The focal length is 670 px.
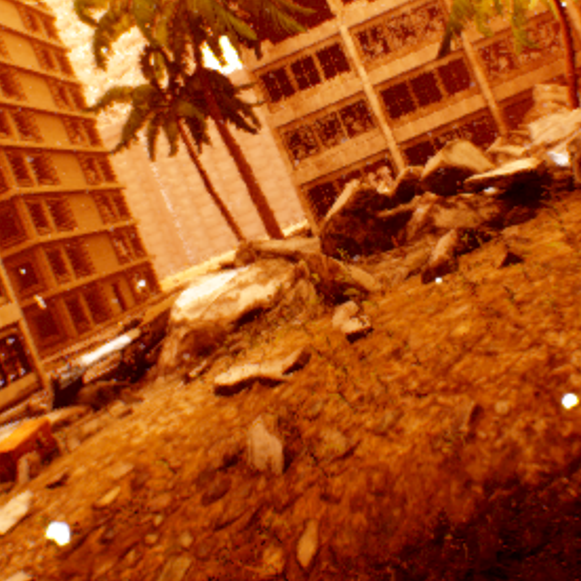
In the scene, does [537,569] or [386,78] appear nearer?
[537,569]

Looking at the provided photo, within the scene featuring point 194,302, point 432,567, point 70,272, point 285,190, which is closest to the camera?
point 432,567

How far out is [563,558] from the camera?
374 cm

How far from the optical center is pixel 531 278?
18.6ft

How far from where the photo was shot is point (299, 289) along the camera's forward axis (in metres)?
9.98

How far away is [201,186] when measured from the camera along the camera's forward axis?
78.6 meters

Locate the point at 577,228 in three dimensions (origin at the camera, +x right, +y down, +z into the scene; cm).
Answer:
(265, -60, 606)

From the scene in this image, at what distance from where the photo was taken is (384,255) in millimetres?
9520

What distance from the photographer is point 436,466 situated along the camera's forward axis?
4482 mm

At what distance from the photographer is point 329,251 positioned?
969 cm

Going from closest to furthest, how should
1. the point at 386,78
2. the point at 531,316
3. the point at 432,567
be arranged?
the point at 432,567 < the point at 531,316 < the point at 386,78

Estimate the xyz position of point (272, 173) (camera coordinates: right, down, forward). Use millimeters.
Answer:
(-1953, -13920, 77019)

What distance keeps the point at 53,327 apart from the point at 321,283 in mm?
41281

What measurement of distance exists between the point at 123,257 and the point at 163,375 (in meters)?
41.3

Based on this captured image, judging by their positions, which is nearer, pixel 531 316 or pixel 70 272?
pixel 531 316

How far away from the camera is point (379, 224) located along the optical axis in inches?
416

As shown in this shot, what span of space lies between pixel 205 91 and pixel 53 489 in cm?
1545

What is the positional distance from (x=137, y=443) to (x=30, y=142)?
40139 millimetres

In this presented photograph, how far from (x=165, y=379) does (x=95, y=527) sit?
4.32 m

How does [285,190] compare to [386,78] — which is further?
[285,190]

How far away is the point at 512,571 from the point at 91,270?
143 feet

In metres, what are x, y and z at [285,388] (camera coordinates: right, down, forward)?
(-0.03, 0.83, 6.37)

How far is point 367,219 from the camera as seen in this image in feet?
34.8
